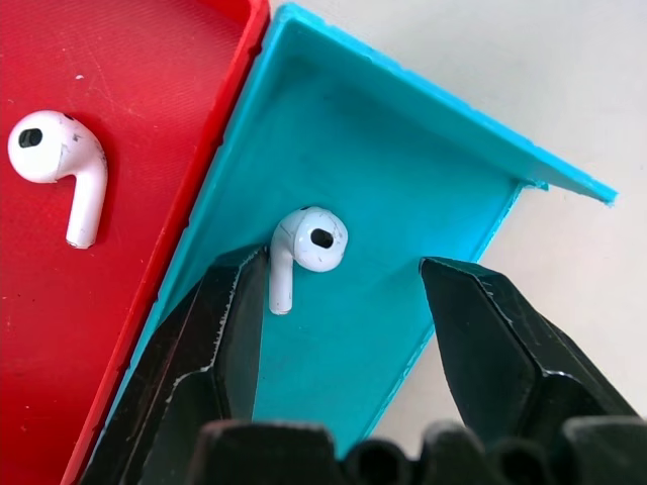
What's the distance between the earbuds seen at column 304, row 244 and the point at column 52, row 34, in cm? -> About 7.3 cm.
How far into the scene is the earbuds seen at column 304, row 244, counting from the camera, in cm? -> About 9.3 cm.
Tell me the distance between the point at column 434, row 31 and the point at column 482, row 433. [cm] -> About 9.0 cm.
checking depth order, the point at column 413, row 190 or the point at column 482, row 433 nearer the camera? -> The point at column 482, row 433.
